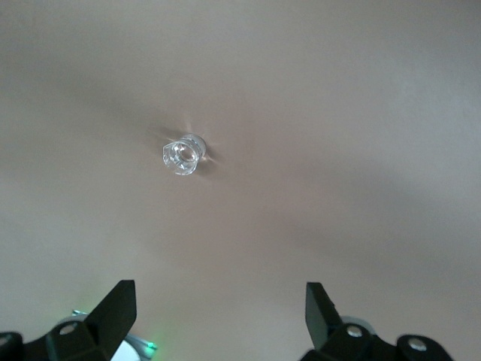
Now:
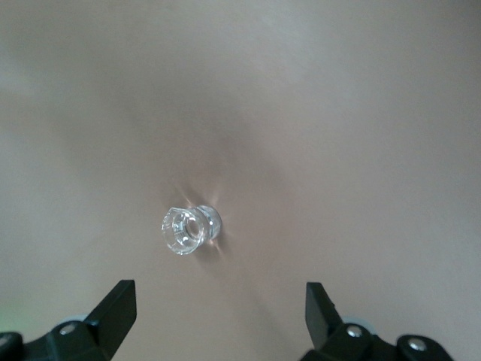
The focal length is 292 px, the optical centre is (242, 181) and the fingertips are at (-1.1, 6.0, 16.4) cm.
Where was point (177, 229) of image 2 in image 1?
[176, 161]
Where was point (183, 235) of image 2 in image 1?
[181, 163]
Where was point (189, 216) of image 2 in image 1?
[179, 148]
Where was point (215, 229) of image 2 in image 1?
[202, 147]
